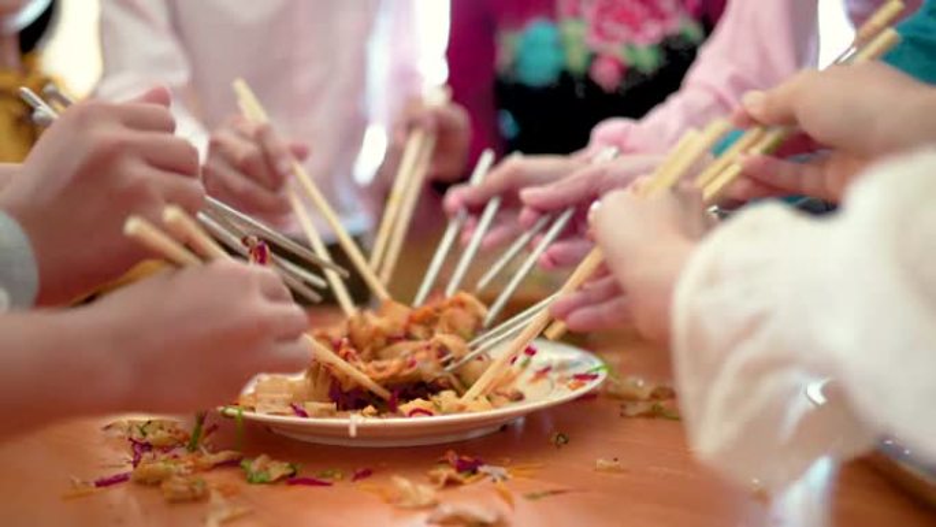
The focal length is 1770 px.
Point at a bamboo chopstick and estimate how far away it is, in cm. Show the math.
Position in the image: (192, 260)
Edge pixels: (126, 222), (389, 397)
Size in pixels = sqrt((389 - 126)**2 + (397 - 222)**2) = 316 px
Actual size ~ 17.4 cm
Distance from the camera = focal length * actual size / size in pixels = 1770 * 17.4 / 316 = 97.5 cm
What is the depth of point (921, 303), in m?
0.88
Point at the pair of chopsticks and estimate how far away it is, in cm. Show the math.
Position in the image: (216, 215)
Edge pixels: (19, 89), (326, 284)
Size in pixels = sqrt((326 - 19)**2 + (284 - 89)**2) = 364 px
Actual size ~ 24.5 cm
Distance from the camera = focal length * actual size / size in pixels = 1770 * 24.5 / 364 = 119.1 cm
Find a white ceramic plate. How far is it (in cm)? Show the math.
Position in the image: (450, 422)
Edge pixels: (229, 416), (606, 375)
Size in pixels = sqrt((606 - 229)**2 + (416 - 375)**2) = 379 px
Actual size ~ 25.1 cm
Distance from the camera = focal length * actual size / size in pixels = 1770 * 25.1 / 379 = 117.2 cm
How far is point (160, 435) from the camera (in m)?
1.21
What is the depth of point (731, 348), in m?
0.92
